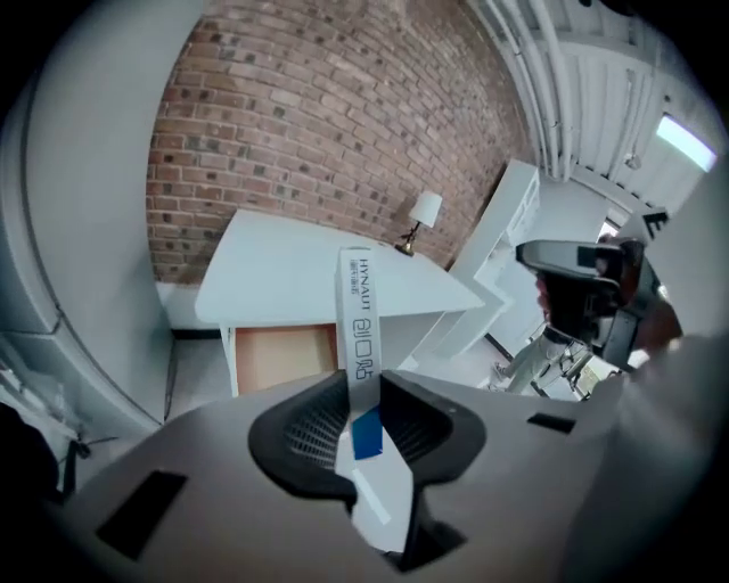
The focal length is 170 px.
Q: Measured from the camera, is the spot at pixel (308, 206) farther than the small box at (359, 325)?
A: Yes.
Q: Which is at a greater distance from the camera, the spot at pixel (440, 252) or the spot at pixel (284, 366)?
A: The spot at pixel (440, 252).
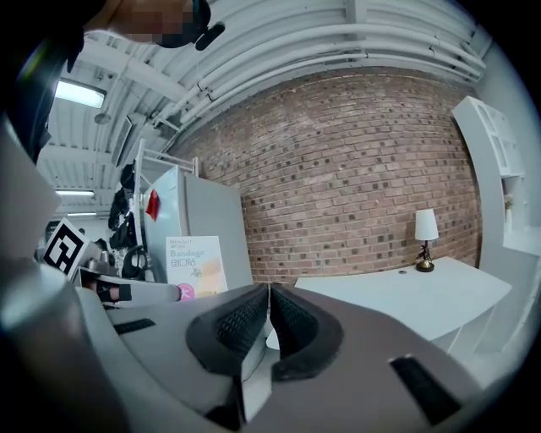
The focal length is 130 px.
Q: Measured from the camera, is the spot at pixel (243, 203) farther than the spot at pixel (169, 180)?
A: Yes.
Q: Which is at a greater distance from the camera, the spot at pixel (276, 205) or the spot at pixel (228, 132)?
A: The spot at pixel (228, 132).
